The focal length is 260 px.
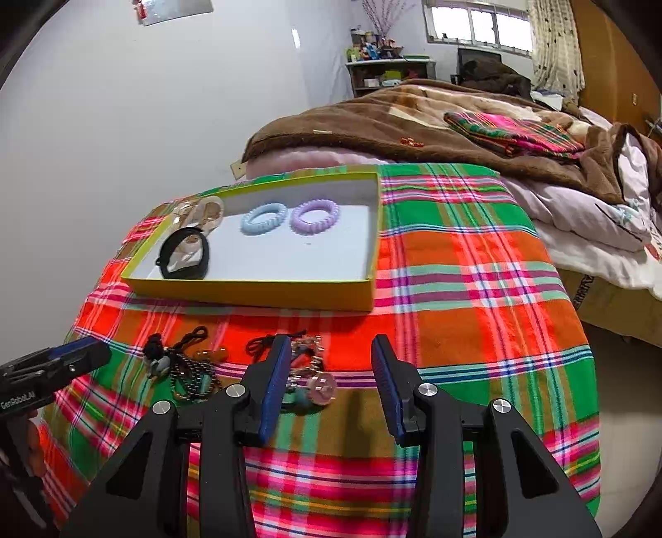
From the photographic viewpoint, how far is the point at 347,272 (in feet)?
0.667

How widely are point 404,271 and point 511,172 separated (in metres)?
0.363

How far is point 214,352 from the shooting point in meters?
0.166

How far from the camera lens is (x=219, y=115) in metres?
0.950

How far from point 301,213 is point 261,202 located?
2.50 inches

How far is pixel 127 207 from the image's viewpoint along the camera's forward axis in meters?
0.729

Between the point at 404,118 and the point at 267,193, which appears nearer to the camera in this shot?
the point at 267,193

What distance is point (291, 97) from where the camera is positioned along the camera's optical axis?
130.0cm

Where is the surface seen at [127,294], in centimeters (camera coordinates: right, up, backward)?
(-25.3, -2.0, -24.7)

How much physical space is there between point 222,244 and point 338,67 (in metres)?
2.155

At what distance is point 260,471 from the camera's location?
112 mm

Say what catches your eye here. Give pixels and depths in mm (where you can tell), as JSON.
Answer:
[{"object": "purple coil tie", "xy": [315, 216]}, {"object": "blue coil tie", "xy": [264, 218]}, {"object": "brown blanket", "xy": [372, 120], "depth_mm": 504}, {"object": "yellow tray", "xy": [257, 295], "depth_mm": 184}, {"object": "black band", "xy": [184, 253]}, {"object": "plaid cloth", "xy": [476, 290], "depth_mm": 166}]

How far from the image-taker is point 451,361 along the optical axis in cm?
13.6

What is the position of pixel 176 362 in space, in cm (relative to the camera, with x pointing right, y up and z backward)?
(-11.7, -6.5, -16.3)

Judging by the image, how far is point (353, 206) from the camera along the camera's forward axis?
0.265 meters

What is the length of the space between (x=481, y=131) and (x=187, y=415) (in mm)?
684

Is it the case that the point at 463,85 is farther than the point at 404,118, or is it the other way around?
the point at 463,85

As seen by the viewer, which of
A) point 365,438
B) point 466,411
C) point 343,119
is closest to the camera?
point 466,411
